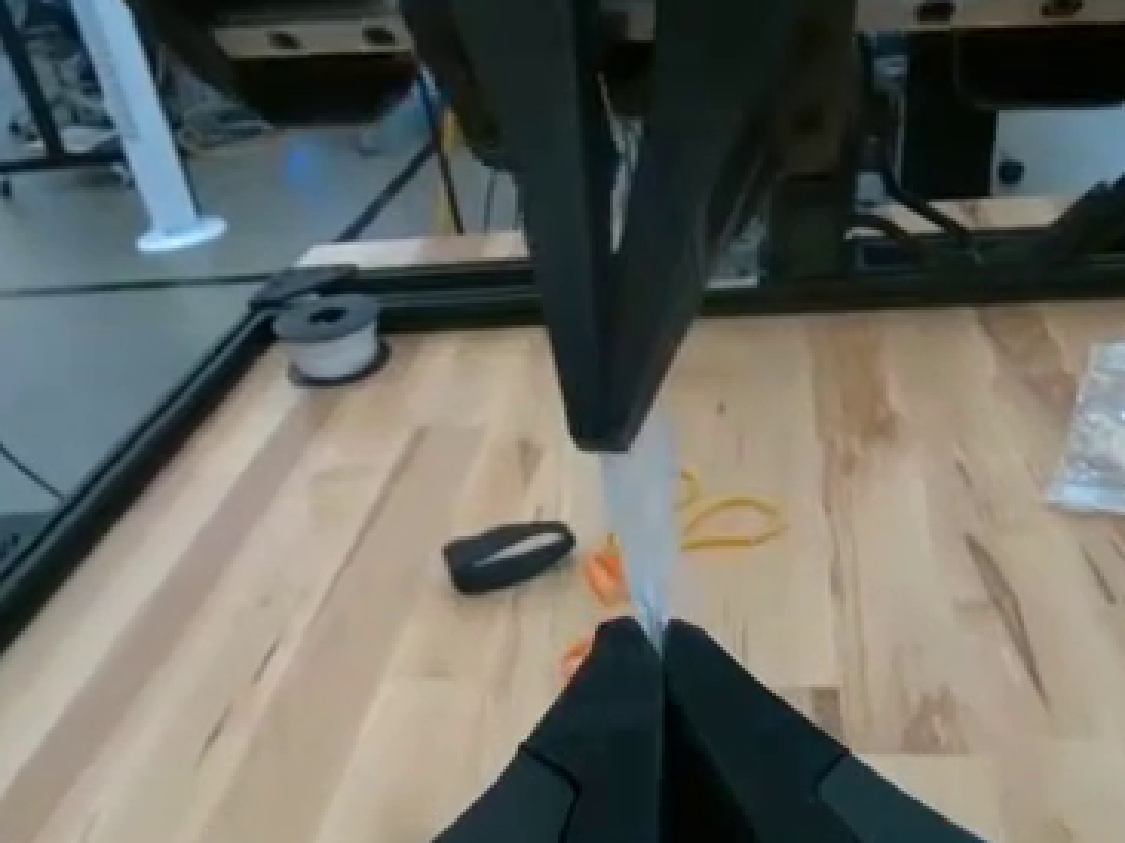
How wide should I open the fingers to get around the small spool? Answer: Something like 5.5 centimetres.
distance camera the small spool Answer: The depth is 62.3 centimetres.
